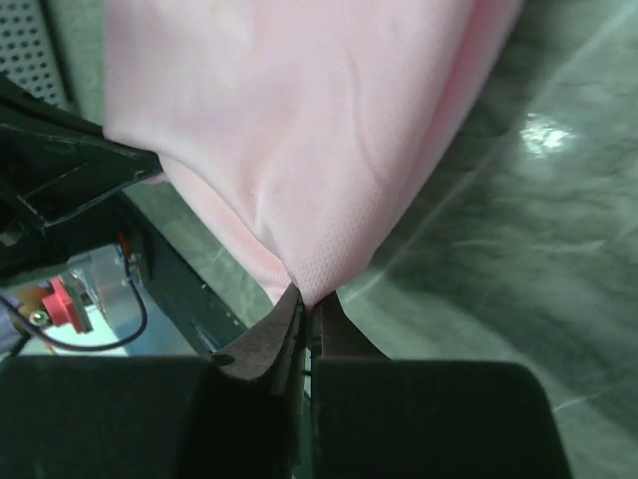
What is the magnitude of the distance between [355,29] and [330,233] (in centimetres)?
6.5

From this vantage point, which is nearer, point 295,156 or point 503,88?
point 503,88

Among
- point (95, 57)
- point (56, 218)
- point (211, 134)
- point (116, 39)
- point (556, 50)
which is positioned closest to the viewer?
point (556, 50)

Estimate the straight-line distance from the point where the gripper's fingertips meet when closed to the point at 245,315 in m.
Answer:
0.170

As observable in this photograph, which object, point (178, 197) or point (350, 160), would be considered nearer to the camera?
point (350, 160)

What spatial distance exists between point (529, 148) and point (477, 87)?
23 mm

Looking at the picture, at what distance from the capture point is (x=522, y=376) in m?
0.033

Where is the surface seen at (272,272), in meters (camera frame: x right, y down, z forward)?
(-0.023, 0.015, 0.166)

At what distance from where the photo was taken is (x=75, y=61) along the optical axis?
1.289 feet

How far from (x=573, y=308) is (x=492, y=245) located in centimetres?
2.9

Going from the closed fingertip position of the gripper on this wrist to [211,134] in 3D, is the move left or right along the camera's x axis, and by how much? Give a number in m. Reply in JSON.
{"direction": "left", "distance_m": 0.049}

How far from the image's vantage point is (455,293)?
0.147m

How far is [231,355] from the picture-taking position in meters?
0.075

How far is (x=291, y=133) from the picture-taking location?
15.1 cm

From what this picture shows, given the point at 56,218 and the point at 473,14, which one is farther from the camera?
the point at 56,218

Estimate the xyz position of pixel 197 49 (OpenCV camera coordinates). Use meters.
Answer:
(-0.062, -0.091, 0.188)

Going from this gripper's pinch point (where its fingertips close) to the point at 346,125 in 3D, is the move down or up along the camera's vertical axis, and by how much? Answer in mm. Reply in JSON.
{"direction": "up", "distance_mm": 56}

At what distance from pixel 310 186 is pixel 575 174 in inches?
3.16

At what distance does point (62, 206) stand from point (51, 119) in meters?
0.054

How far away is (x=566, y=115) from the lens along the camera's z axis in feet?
0.326

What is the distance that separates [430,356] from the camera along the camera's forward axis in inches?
6.65

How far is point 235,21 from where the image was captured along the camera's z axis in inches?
6.62

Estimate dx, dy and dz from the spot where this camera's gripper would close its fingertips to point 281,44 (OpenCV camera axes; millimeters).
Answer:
(-12, -94, 3)

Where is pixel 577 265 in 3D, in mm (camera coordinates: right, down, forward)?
(71, 8, 111)

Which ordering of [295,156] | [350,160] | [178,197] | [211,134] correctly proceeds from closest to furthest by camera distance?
1. [350,160]
2. [295,156]
3. [211,134]
4. [178,197]

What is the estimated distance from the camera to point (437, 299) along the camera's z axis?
15.4cm

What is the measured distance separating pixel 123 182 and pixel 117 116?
42 mm
